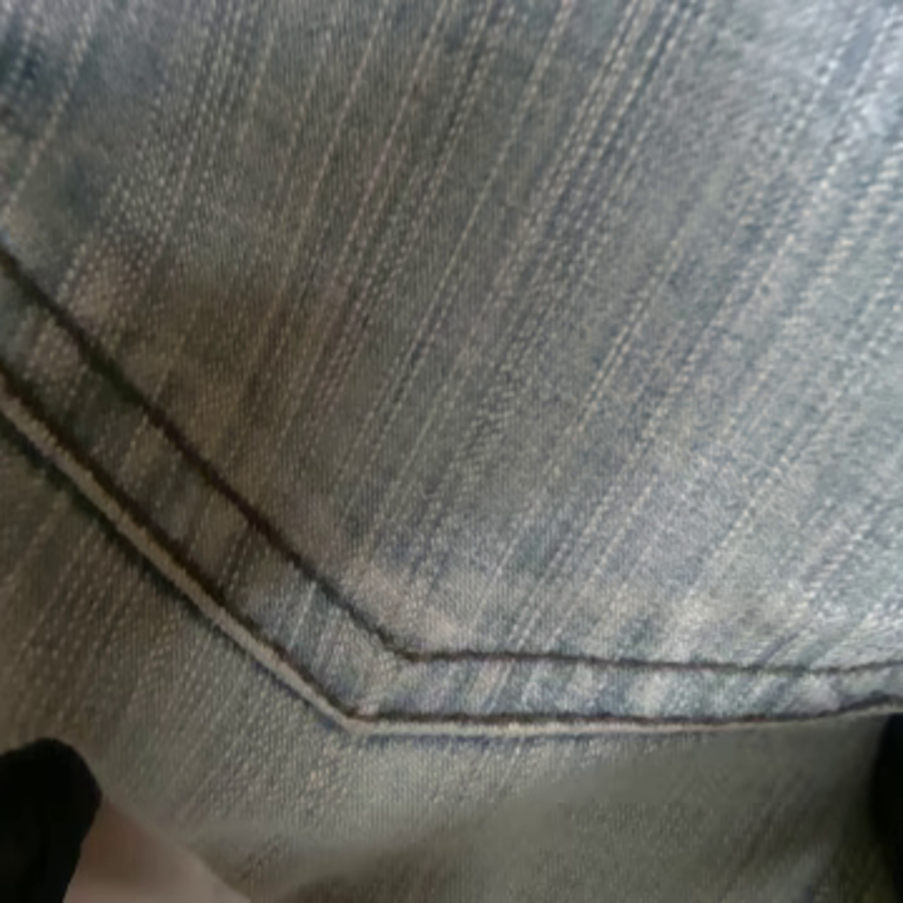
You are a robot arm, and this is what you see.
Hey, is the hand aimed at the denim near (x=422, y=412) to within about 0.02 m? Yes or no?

No

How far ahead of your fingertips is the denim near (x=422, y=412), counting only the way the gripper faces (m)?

Approximately 0.009 m

